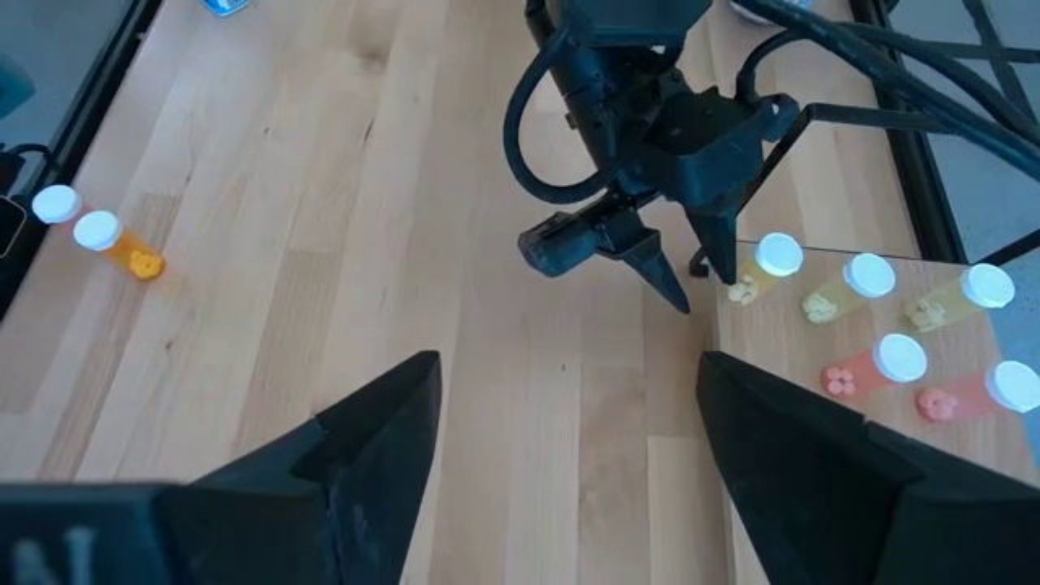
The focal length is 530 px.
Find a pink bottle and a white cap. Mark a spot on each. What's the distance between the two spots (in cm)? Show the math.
Pink bottle: pixel (1001, 387), depth ≈ 28.7 cm
White cap: pixel (777, 252), depth ≈ 31.5 cm
Difference across the image ≈ 13.4 cm
Depth difference = 31.5 − 28.7 = 2.8 cm
Straight-line distance = √(difference across the image² + depth difference²) = √(13.4² + 2.8²) = 13.7 cm
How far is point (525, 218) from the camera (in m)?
0.436
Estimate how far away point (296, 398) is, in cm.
36.5
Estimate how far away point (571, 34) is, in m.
0.238
